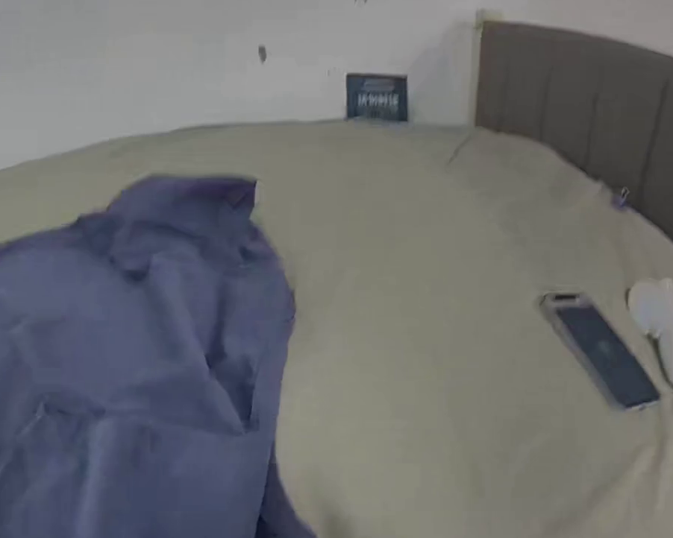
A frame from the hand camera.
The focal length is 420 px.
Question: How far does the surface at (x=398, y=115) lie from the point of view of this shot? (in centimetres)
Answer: 121.6 cm

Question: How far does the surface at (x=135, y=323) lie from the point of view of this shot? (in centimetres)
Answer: 31.3 cm

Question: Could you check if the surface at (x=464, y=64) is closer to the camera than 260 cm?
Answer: yes

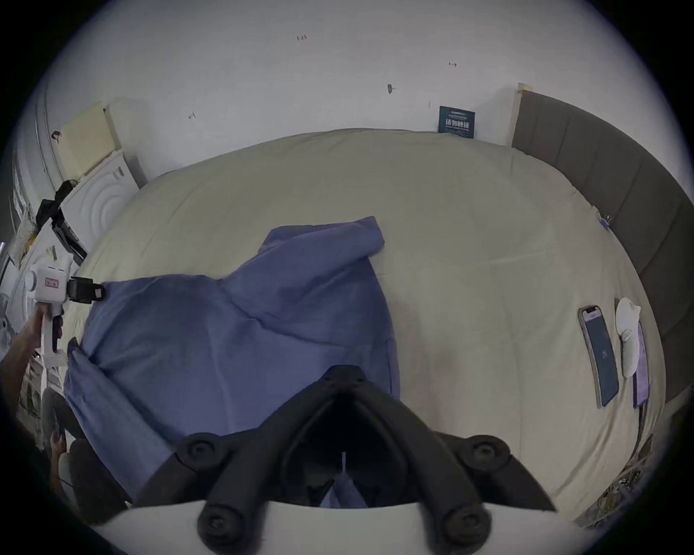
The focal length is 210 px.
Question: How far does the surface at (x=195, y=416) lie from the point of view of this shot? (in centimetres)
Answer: 13.1 cm

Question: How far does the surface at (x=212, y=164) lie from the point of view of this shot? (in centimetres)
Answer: 65.4 cm

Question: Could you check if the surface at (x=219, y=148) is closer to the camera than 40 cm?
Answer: no

